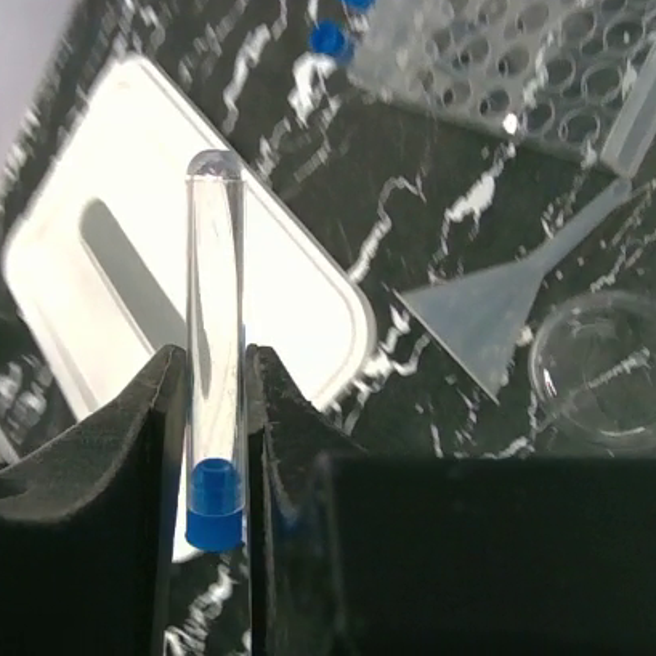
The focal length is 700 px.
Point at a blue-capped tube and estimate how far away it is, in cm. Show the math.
Pixel: (217, 416)
Edges: (216, 151), (216, 550)
Apparent size = 550 - 151 = 399 px
Physical size: about 8.5 cm
Depth = focal length * physical size / apparent size = 700 * 8.5 / 399 = 14.9 cm
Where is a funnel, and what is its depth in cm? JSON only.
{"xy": [472, 310], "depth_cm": 32.1}
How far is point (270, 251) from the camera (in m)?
0.391
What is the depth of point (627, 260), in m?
0.285
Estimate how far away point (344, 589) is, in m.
0.034
